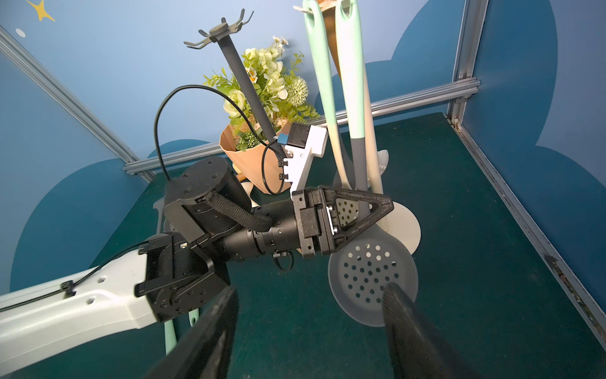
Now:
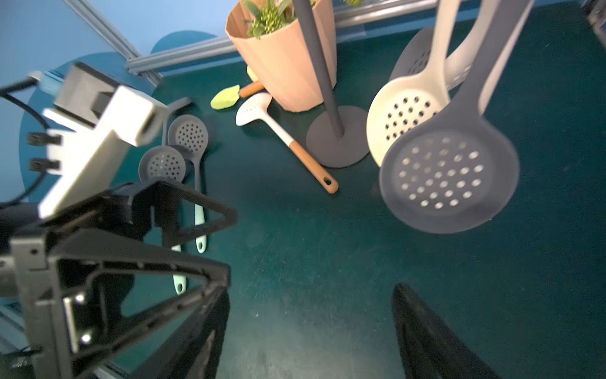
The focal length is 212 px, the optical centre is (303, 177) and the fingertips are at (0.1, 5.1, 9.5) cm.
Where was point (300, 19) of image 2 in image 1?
[269, 140]
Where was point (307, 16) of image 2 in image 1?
[273, 138]
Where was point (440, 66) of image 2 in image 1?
[345, 179]
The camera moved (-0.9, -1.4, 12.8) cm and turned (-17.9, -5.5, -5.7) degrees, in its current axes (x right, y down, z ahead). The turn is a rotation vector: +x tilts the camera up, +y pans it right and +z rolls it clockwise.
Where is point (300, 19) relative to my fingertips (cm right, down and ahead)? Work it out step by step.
Same point in image 1: (269, 140)
Lens distortion: small, but non-square pixels can throw off triangulation
Estimated depth ≈ 24.3 cm
Right of the camera ≈ -0.4 cm
Down from the camera ≈ -16.9 cm
From the fingertips = (right, down, depth) - fingertips = (-0.4, -16.9, 24.3) - (0.1, 5.1, 9.5) = (-0.5, -22.0, 14.8) cm
Between the fingers? no
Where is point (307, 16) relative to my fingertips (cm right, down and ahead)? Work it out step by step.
Same point in image 1: (273, 138)
Lens distortion: small, but non-square pixels can throw off triangulation
Estimated depth ≈ 24.0 cm
Right of the camera ≈ 0.5 cm
Down from the camera ≈ -16.9 cm
From the fingertips = (right, down, depth) - fingertips = (0.5, -16.9, 24.0) - (0.1, 5.1, 9.5) = (0.4, -22.0, 14.5) cm
Between the fingers? no
